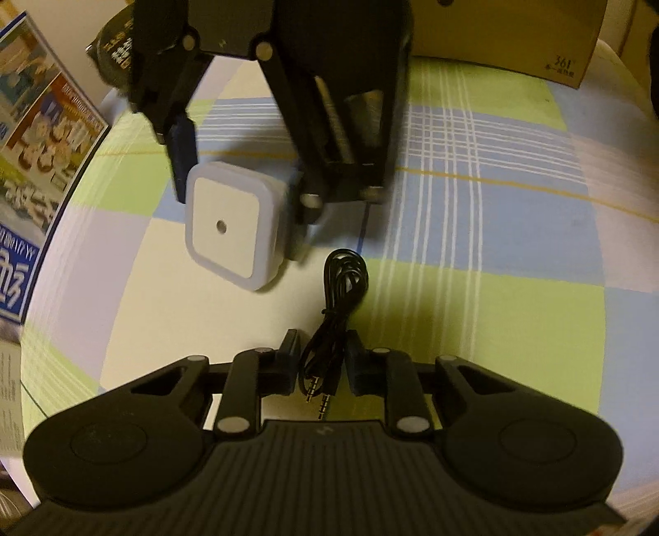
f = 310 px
<question>Tell me how far into the scene the point at x=235, y=340 sits, measured from the camera. (Unit: cm) Use a full sentence.</question>
<answer>The estimated depth of the point at x=235, y=340 from the camera is 17.1 cm.</answer>
<question>In this image, which is closer: the point at x=342, y=336 or the cardboard box @ x=514, y=37? Use a full sentence.</question>
<answer>Between the cardboard box @ x=514, y=37 and the point at x=342, y=336, the nearer to the camera turns out to be the point at x=342, y=336.</answer>
<question>I want to know how far the point at x=521, y=237 is from the camera. (Unit: cm) Use a full sentence.</question>
<answer>The camera sees the point at x=521, y=237 at a depth of 16.4 cm.</answer>
<question>The point at x=418, y=209 is how far from the camera in cm? Use a full sentence.</question>
<answer>As far as I can tell, the point at x=418, y=209 is 18.5 cm from the camera.</answer>
<question>What is the true 3D distance from the point at x=297, y=318 to the cardboard box @ x=514, y=37 in cm? Use a full sentence.</question>
<answer>The 3D distance between the point at x=297, y=318 and the cardboard box @ x=514, y=37 comes to 31.1 cm.</answer>
<question>Please tell me the depth of the point at x=391, y=257 as seen from the camera. (Unit: cm) Use a full sentence.</question>
<answer>The point at x=391, y=257 has a depth from the camera of 17.6 cm.</answer>
<question>What's the distance from my viewpoint to the point at x=297, y=318 in cm? Use a full sentence.</question>
<answer>The camera sees the point at x=297, y=318 at a depth of 17.1 cm.</answer>
